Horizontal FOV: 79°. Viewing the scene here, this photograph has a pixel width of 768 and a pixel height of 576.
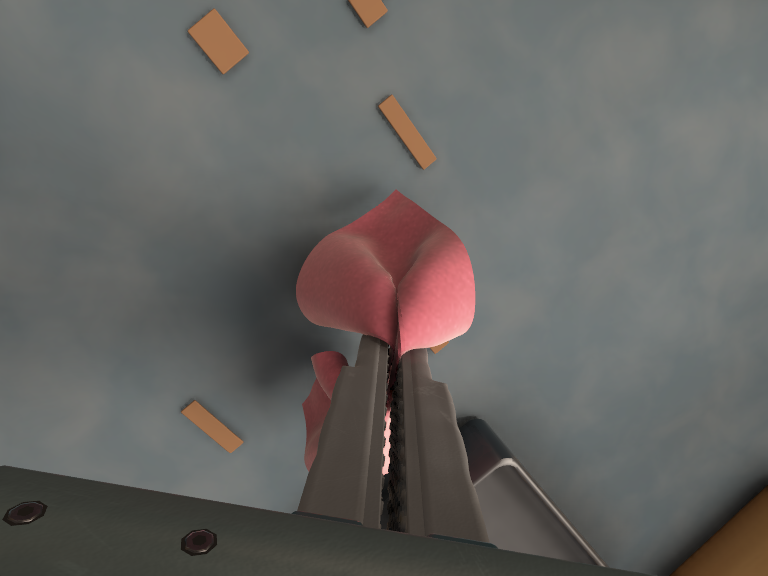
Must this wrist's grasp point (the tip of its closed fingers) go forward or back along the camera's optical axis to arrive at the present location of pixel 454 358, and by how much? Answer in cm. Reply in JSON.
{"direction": "forward", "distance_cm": 10.1}

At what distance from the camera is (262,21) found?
0.232 meters

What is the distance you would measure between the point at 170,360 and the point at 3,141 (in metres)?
0.134

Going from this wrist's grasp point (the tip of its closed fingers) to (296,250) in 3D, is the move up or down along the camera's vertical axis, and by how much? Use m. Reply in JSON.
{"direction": "up", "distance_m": 0.052}

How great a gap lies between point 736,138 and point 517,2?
17.7 centimetres

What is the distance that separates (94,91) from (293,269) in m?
0.129

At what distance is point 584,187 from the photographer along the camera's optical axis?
29.4cm

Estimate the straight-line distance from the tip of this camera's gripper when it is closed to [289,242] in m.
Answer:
0.099

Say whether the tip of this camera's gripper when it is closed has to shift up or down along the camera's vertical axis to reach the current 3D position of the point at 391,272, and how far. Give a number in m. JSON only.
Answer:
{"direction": "up", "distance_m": 0.039}

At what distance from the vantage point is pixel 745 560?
382mm

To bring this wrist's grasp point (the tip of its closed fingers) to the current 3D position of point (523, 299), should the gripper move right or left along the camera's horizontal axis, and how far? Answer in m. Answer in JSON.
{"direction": "right", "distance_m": 0.089}

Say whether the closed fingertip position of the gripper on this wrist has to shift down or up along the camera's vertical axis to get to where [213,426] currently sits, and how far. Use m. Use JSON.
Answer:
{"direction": "down", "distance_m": 0.052}

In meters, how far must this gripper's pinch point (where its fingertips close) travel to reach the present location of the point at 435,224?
0.069

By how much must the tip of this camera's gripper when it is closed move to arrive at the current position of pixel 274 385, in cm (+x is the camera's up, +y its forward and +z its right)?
(-2.9, 7.9, -7.0)

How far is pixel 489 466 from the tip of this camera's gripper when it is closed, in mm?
119

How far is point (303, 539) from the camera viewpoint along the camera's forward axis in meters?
0.068

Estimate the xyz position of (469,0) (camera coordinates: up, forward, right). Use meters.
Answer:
(0.154, 0.250, 0.046)

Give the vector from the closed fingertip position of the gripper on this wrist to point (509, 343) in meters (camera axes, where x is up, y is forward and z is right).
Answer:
(-0.006, 0.107, 0.081)

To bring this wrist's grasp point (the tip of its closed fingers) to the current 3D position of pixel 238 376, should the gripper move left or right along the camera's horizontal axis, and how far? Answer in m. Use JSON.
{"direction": "left", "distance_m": 0.090}

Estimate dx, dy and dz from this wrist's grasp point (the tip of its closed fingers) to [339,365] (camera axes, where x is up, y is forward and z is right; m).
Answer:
(-0.004, 0.006, -0.023)
